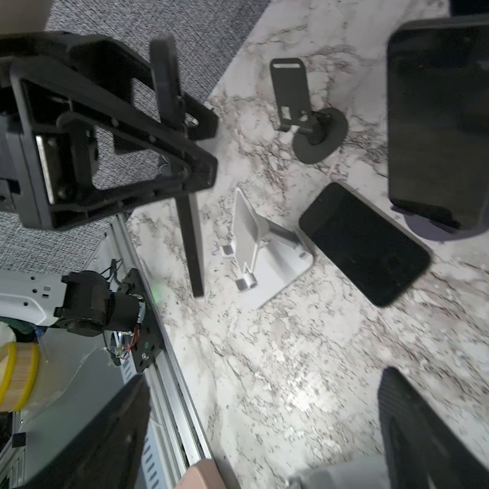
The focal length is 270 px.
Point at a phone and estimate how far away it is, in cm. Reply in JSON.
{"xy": [380, 258], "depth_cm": 29.2}
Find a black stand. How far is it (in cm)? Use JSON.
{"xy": [320, 136], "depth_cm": 39.2}
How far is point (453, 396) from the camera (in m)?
0.228
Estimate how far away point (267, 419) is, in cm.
31.7
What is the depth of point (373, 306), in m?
0.287
